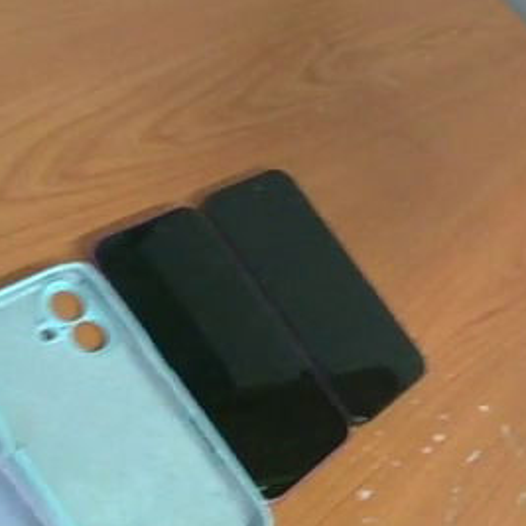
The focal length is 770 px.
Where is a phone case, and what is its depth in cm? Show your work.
Pixel: (109, 436)
Edges: (38, 488), (180, 386)
Apparent size = sqrt((180 - 38)**2 + (488 - 386)**2) = 175 px
Actual size ~ 7.4 cm
Depth = focal length * actual size / apparent size = 770 * 7.4 / 175 = 32.6 cm
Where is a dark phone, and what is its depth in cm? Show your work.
Pixel: (294, 257)
Edges: (241, 181), (394, 399)
Apparent size = sqrt((394 - 241)**2 + (399 - 181)**2) = 266 px
Actual size ~ 14.6 cm
Depth = focal length * actual size / apparent size = 770 * 14.6 / 266 = 42.3 cm
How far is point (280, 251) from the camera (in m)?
0.420
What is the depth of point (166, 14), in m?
0.490
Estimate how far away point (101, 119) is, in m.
0.415
